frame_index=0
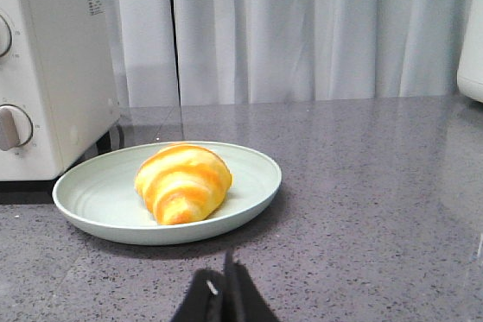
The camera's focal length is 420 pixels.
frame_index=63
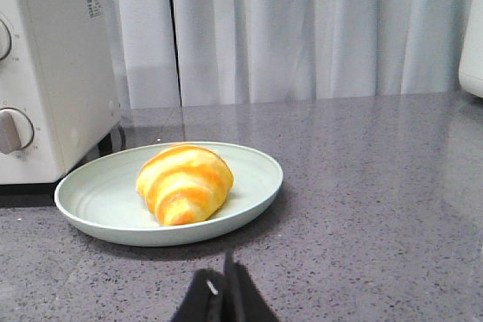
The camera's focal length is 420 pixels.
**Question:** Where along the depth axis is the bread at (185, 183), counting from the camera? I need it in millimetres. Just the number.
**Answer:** 331

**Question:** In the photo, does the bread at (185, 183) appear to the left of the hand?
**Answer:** Yep

